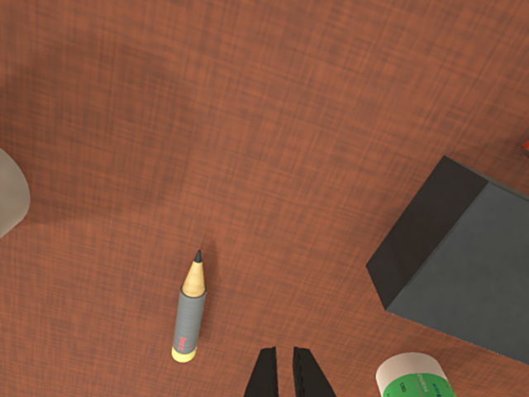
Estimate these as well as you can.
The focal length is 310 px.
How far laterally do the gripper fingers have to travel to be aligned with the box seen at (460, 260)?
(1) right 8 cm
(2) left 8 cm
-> 1
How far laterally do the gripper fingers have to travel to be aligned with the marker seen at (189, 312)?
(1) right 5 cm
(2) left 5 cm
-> 2
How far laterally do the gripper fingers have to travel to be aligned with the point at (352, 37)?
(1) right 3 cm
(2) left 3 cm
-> 1
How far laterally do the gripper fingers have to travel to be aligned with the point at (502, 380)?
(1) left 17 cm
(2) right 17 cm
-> 2
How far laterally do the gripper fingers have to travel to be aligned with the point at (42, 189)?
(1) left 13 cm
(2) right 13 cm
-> 1
